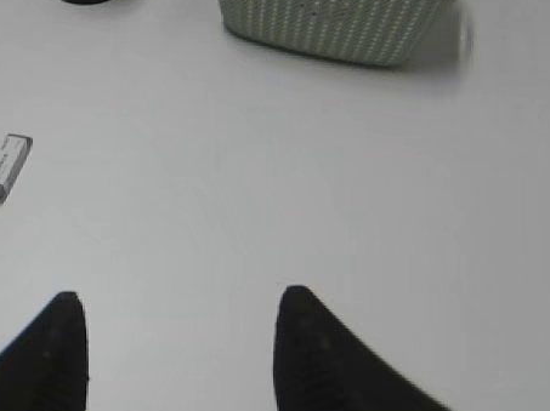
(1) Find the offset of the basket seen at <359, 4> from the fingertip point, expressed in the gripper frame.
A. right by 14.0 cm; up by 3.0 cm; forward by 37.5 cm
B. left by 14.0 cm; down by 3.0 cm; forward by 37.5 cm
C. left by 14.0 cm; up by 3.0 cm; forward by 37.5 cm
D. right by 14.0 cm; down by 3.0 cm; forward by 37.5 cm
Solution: A. right by 14.0 cm; up by 3.0 cm; forward by 37.5 cm
